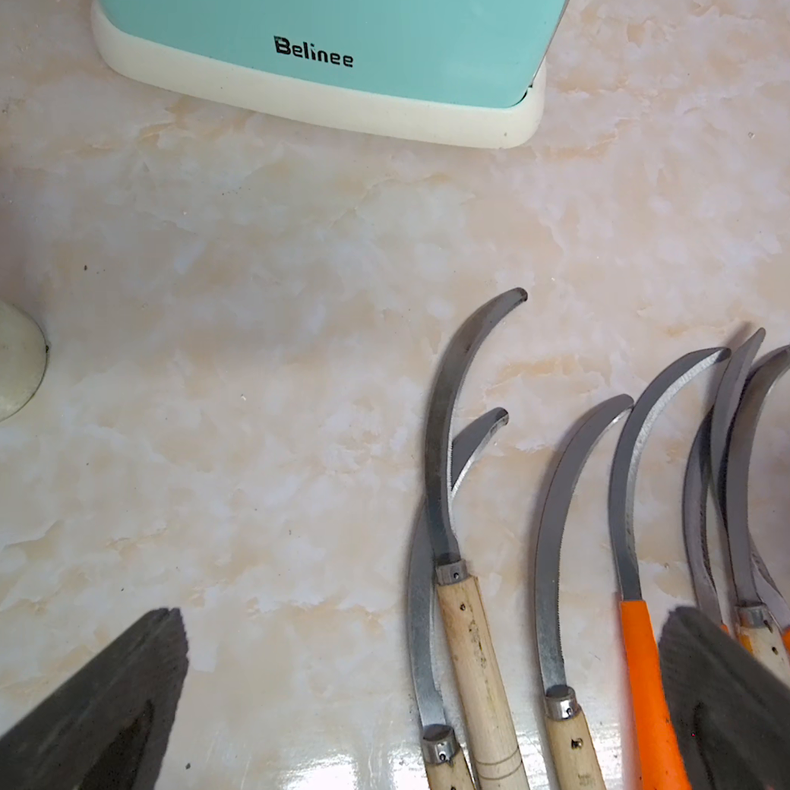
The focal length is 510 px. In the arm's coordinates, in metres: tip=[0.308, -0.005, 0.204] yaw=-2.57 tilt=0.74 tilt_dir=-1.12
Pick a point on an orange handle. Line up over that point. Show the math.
Orange handle: at (656, 765)
Going straight down, the gripper lands at: (378, 549)
Gap right in the image ≈ 0.142 m
Gap up in the image ≈ -0.099 m
Image right, in the arm's axes = (cos(yaw), sin(yaw)) = (cos(-2.57), sin(-2.57)) = (-0.841, -0.541)
Image up, in the arm's axes = (-sin(yaw), cos(yaw)) = (0.541, -0.841)
Move = gap right × image right + gap up × image up = 0.142 × (-0.841, -0.541) + (-0.099) × (0.541, -0.841) = (-0.173, 0.006) m
New position = tip + move = (0.308, -0.005) + (-0.173, 0.006) = (0.135, 0.001) m
Distance to move = √((-0.173)² + 0.006²) = 0.173 m
Lined up already (within 0.02 m)? 0.173 ≥ 0.02, so no
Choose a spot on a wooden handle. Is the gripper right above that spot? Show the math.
Wooden handle: at (464, 616)
Going straight down, the gripper lands at: (378, 549)
Gap right in the image ≈ 0.043 m
Gap up in the image ≈ -0.030 m
Image right, in the arm's axes = (cos(yaw), sin(yaw)) = (cos(-2.57), sin(-2.57)) = (-0.841, -0.541)
Image up, in the arm's axes = (-sin(yaw), cos(yaw)) = (0.541, -0.841)
Move = gap right × image right + gap up × image up = 0.043 × (-0.841, -0.541) + (-0.030) × (0.541, -0.841) = (-0.052, 0.002) m
New position = tip + move = (0.308, -0.005) + (-0.052, 0.002) = (0.256, -0.003) m
Distance to move = √((-0.052)² + 0.002²) = 0.052 m
Lined up (within 0.02 m)? 0.052 ≥ 0.02, so no
